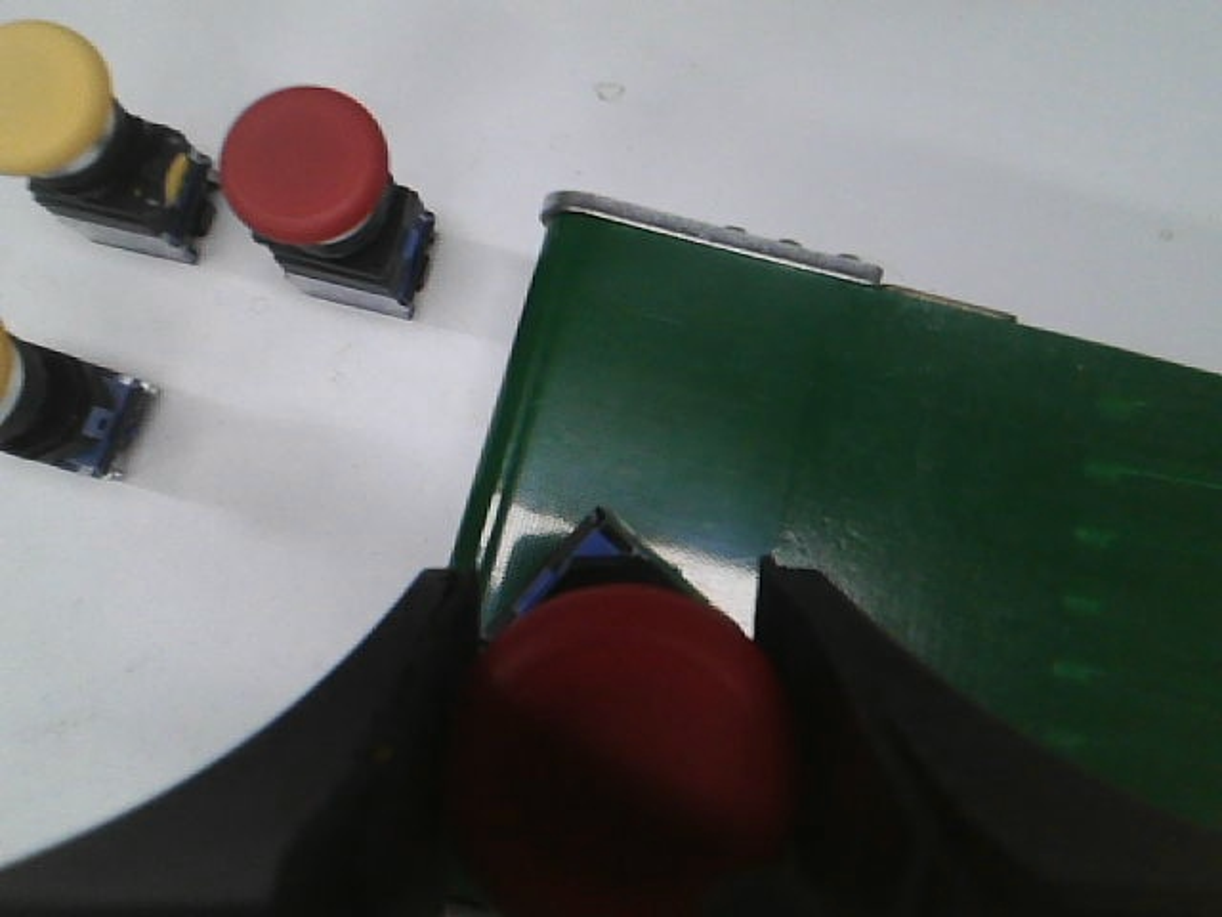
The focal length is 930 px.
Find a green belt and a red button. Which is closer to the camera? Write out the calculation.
Green belt: pixel (823, 516), depth ≈ 20.8 cm
Red button: pixel (627, 738), depth ≈ 9.8 cm
Comparison: 9.8 < 20.8
Closer: red button
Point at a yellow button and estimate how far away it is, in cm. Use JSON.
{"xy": [48, 100], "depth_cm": 21.6}
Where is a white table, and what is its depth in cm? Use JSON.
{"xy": [289, 556], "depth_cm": 27.2}
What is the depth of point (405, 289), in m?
0.267
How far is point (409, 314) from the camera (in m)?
0.281
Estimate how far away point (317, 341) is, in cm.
28.4
